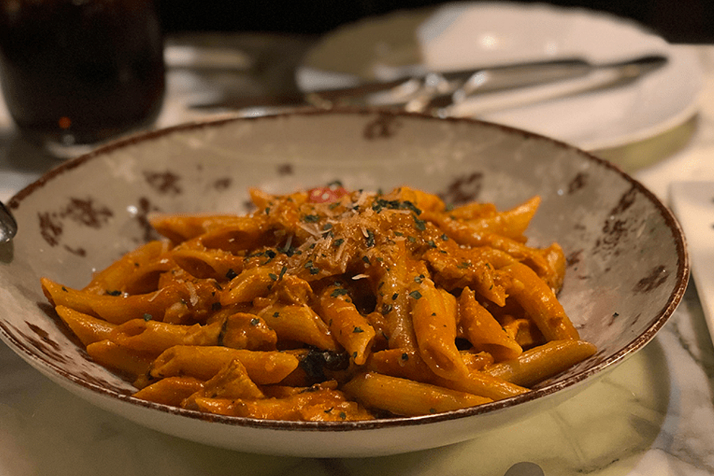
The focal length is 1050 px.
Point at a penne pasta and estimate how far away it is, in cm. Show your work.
Pixel: (331, 308)
Edges: (57, 312), (558, 303)
Span in pixels = √((558 - 57)² + (312 - 303)²) = 501 px
Actual span ≈ 17.0 cm
Depth = focal length × actual span / span in pixels = 1050 × 17.0 / 501 = 35.6 cm
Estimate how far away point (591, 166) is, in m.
0.416
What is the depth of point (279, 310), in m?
0.350
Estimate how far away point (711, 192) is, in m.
0.441
